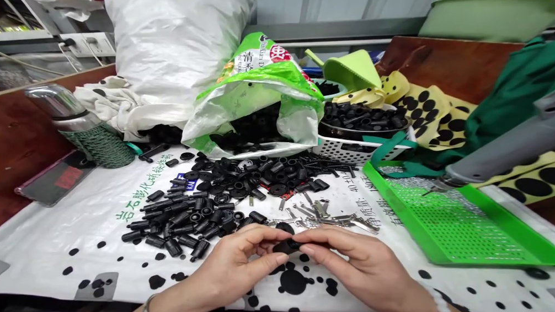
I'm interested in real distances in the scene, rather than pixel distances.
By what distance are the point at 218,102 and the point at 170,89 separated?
8.79 inches

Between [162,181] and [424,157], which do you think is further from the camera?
[424,157]

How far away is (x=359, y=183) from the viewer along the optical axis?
40.5 cm

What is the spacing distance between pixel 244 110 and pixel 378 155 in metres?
0.291

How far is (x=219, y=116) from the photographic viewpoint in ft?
1.017

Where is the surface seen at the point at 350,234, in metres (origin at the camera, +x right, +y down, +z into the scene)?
(0.072, 0.105, 0.178)

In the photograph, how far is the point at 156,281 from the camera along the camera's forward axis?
0.187m

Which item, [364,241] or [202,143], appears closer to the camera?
[364,241]

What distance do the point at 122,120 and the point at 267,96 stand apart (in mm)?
335

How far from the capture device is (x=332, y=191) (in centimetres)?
37.3

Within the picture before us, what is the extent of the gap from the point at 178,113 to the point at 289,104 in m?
0.251

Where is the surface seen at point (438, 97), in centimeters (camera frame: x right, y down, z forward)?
(34.4, -16.5, 46.8)

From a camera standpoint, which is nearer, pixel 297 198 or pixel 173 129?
pixel 297 198

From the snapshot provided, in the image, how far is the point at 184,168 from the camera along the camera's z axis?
1.312ft

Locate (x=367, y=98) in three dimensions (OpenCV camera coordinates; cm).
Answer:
(24.9, -21.8, 57.8)

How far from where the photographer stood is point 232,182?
34.4cm

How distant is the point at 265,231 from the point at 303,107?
0.966 ft

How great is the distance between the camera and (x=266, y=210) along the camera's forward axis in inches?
12.22

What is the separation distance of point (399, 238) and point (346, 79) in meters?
0.683

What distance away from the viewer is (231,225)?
10.02 inches

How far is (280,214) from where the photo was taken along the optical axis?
306 millimetres
